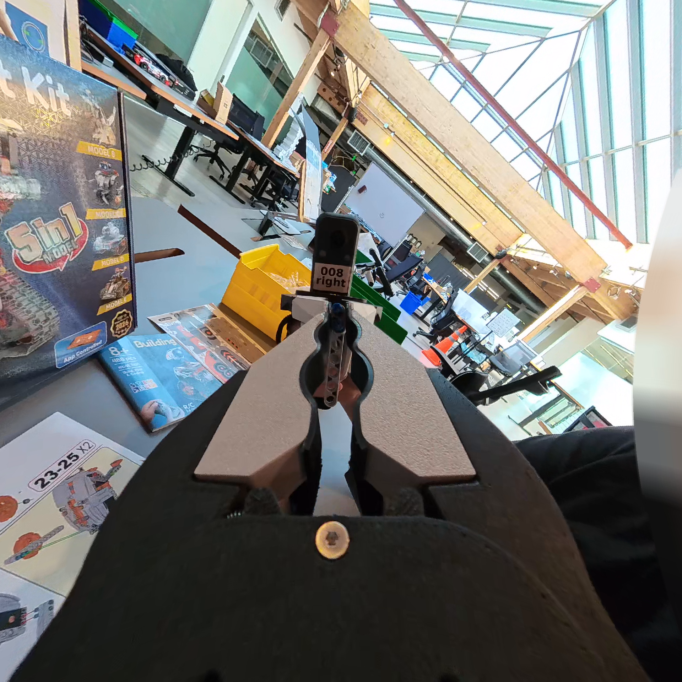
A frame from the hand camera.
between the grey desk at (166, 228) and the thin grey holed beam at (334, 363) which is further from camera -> the grey desk
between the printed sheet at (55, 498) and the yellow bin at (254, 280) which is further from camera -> the yellow bin
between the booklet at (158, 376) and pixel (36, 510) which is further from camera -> the booklet at (158, 376)
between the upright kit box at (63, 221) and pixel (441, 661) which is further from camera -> the upright kit box at (63, 221)
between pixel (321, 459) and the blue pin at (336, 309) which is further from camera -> pixel (321, 459)
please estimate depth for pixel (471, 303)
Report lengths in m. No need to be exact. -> around 4.48 m
